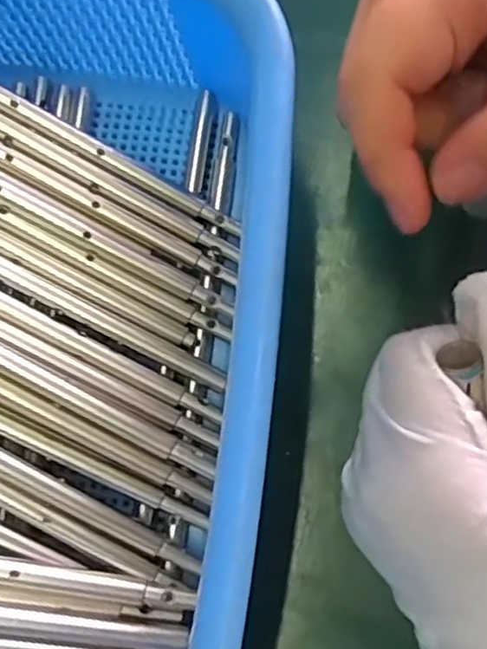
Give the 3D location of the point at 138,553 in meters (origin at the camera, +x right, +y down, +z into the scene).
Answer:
(-0.032, 0.074, 0.234)

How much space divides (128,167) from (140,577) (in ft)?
0.450

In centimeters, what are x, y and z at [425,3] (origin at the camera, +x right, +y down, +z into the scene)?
(4.4, -7.8, 15.5)

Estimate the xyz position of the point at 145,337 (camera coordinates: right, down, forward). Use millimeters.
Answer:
(-32, 3, 239)

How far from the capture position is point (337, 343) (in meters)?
0.252

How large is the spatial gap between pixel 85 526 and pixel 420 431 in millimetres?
117

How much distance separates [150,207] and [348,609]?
15.6 cm

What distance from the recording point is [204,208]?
0.808 ft

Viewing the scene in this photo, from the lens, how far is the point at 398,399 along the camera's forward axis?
0.183 meters

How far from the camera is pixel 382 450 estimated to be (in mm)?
185

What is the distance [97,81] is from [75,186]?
0.197 ft

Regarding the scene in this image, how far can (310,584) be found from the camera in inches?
9.60

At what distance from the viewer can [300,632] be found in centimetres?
24.2

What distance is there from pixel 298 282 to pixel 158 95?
0.305 feet

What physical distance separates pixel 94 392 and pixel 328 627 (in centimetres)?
11.4

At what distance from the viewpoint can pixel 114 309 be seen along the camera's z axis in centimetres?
23.9

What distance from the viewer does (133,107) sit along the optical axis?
0.271 metres

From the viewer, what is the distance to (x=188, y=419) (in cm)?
24.1
